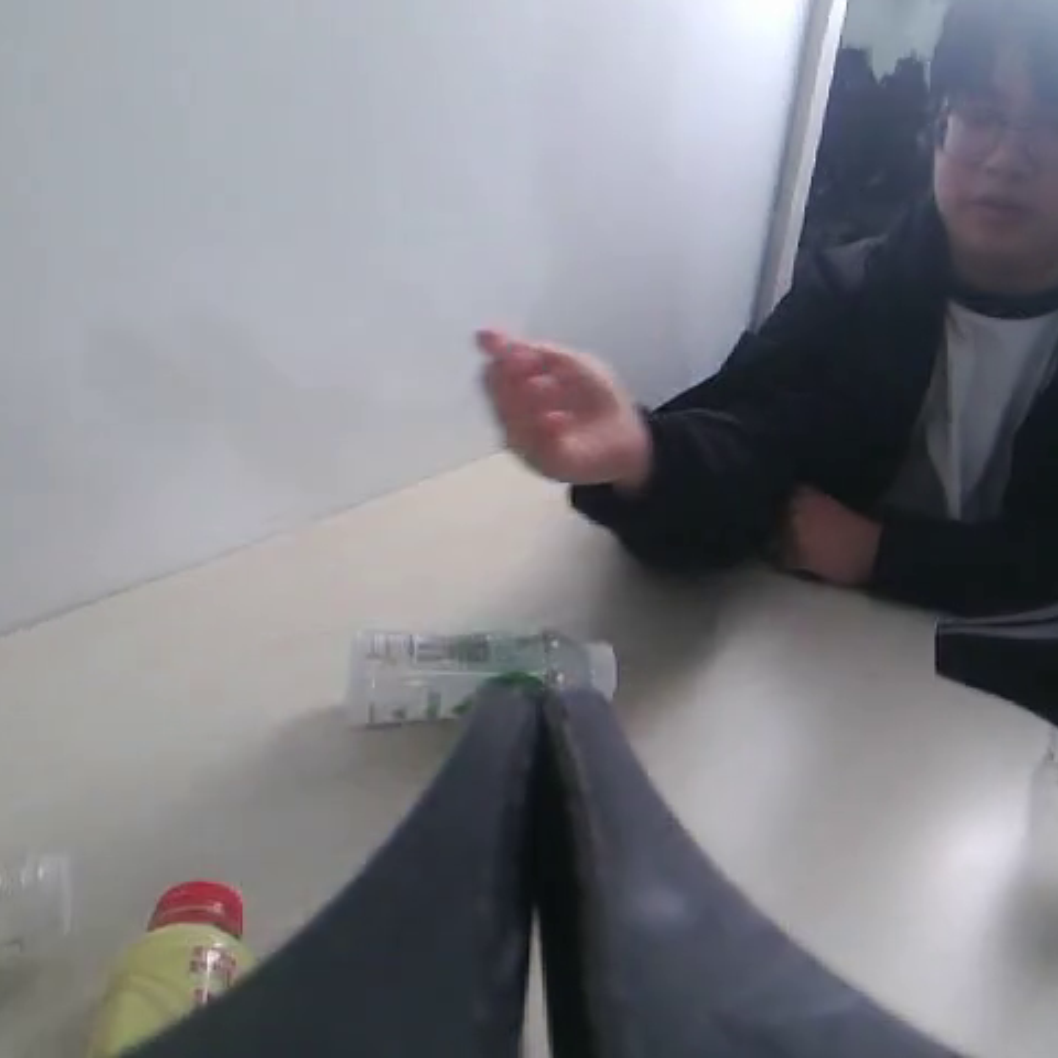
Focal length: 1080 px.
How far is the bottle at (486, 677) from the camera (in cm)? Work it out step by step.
Actual span: about 17.5 cm
Edges: (351, 677), (616, 677)
Apparent span = 616 - 351 = 265 px
Depth = focal length * actual span / apparent span = 1080 * 17.5 / 265 = 71.3 cm
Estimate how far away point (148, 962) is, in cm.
44.6
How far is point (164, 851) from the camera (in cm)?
58.4
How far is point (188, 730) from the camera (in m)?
0.682
